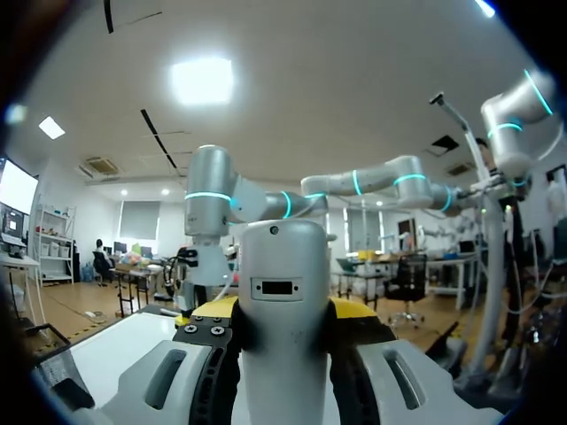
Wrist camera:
Q1. Quick check: how far is the probe at [283, 293] from point [386, 130] in centimetres? Reply in plain English.
A1. As the crow flies, the probe at [283, 293] to point [386, 130] is 298 cm.

Q2. Quick check: how far is point [205, 312] from point [228, 93] in centimetres? Reply in plain English.
A2. As the crow flies, point [205, 312] to point [228, 93] is 212 cm.

Q3. Quick check: how far is point [174, 95] from point [389, 243] in centimetres? Reply in plain English.
A3. As the crow flies, point [174, 95] to point [389, 243] is 565 cm.

Q4. Quick check: how far is point [384, 252] from point [439, 236] in centimetres? Reply in plain English.
A4. As the crow flies, point [384, 252] to point [439, 236] is 173 cm.

Q5. Give me the range from the camera to the probe at [283, 293]. Answer in centimetres. Reply in plain English.
A5. The camera depth at the probe at [283, 293] is 8 cm.

Q6. Tell me the distance from the viewpoint to point [384, 252]. Answer in centimetres. Reply in plain English.
A6. From where the picture was taken, point [384, 252] is about 455 cm away.

Q7. Estimate depth: point [205, 312]. Answer in centimetres. Reply in plain English.
A7. Point [205, 312] sits 8 cm from the camera.

Q8. I want to know how far point [389, 243] is from the camera. Answer in centimetres. Reply in plain English.
A8. In this image, the depth of point [389, 243] is roughly 473 cm.

